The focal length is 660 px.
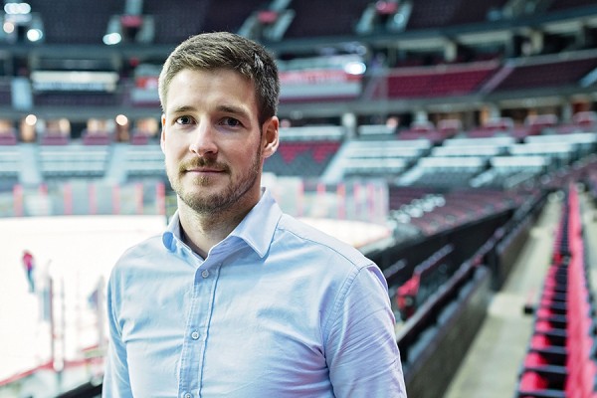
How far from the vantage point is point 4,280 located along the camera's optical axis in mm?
3705

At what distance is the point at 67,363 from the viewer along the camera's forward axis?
2861 millimetres

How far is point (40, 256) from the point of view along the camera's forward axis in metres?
5.50

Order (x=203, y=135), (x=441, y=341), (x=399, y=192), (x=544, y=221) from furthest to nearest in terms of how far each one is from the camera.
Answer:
(x=399, y=192)
(x=544, y=221)
(x=441, y=341)
(x=203, y=135)

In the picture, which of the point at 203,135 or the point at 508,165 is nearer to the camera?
the point at 203,135

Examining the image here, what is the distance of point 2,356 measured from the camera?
9.49 ft

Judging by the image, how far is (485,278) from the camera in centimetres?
555

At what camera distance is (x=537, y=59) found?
888 inches

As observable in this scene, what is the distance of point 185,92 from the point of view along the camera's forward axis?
972 mm

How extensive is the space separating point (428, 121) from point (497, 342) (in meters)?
21.1

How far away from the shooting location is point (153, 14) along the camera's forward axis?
26422mm

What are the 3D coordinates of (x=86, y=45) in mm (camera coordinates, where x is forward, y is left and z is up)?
(25109, 8129, 5883)

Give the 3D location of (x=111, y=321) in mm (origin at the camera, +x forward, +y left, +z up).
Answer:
(1156, 329, -217)

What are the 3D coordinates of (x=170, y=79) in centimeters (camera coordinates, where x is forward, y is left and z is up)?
(100, 20, 18)

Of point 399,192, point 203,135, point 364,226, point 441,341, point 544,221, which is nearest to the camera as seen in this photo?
point 203,135

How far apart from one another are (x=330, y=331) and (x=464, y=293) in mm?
3964

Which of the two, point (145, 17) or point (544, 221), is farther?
point (145, 17)

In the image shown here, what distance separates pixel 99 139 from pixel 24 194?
10.8 meters

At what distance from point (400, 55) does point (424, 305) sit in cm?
2459

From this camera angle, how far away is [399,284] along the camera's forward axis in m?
5.27

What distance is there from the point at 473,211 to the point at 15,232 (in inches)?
314

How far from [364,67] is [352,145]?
447 cm

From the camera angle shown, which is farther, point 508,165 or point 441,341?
point 508,165
